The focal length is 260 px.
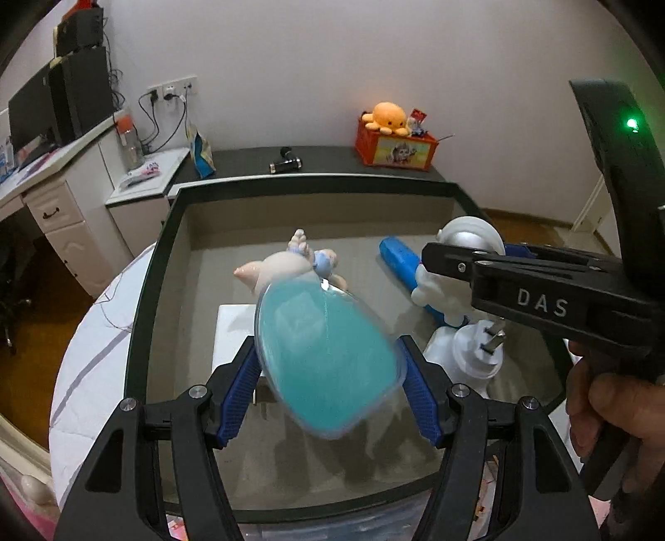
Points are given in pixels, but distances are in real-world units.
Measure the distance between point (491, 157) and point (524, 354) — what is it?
1.580 m

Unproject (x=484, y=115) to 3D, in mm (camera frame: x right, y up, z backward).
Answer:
(870, 874, -1008)

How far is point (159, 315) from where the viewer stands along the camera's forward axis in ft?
0.452

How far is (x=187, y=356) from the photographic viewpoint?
0.154 m

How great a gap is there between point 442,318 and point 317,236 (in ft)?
0.434

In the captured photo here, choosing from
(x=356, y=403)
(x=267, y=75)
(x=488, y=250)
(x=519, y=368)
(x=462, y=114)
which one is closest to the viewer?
(x=356, y=403)

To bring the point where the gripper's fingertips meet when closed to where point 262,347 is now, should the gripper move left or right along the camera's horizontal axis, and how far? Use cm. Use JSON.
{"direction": "left", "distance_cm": 2.3}

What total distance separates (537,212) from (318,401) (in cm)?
248.9

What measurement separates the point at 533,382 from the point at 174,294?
297mm

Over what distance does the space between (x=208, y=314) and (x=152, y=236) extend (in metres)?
0.968

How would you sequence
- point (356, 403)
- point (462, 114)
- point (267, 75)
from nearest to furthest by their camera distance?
point (356, 403) < point (267, 75) < point (462, 114)

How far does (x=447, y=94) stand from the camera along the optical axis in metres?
0.930

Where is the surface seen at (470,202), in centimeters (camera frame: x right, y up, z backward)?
(14.5, 7.2, -22.2)

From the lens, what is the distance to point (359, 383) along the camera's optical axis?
0.266ft

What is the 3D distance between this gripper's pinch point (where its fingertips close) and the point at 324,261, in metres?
0.061

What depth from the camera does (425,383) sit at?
0.079 meters

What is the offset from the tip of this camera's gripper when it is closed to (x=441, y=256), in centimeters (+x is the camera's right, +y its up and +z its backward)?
(6.6, 4.4, -0.5)

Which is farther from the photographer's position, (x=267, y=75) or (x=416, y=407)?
(x=267, y=75)

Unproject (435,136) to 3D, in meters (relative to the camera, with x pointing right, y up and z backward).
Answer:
(0.574, 0.722, -1.124)

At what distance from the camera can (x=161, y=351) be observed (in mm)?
131

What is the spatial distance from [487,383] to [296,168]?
93.1 cm

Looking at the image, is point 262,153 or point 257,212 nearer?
point 257,212

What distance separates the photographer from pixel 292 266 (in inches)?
5.47

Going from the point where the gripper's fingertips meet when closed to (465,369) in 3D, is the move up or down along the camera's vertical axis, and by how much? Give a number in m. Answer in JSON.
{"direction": "down", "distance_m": 0.019}

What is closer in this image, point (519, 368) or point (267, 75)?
point (519, 368)

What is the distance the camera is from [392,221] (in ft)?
0.842

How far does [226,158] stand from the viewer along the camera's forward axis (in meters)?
0.965
